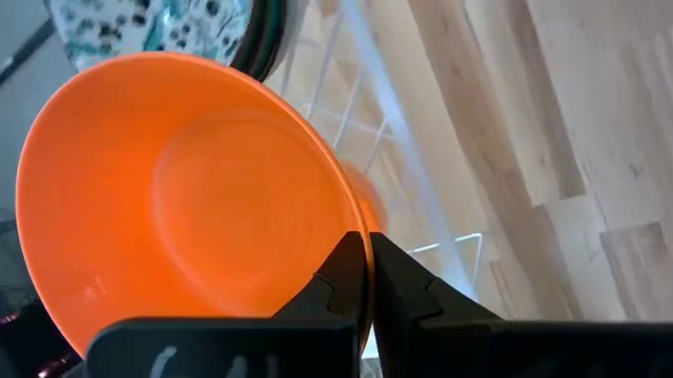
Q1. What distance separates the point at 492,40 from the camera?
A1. approx. 300 mm

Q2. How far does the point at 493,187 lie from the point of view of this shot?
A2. approx. 335 mm

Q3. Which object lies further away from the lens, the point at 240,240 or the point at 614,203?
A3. the point at 614,203

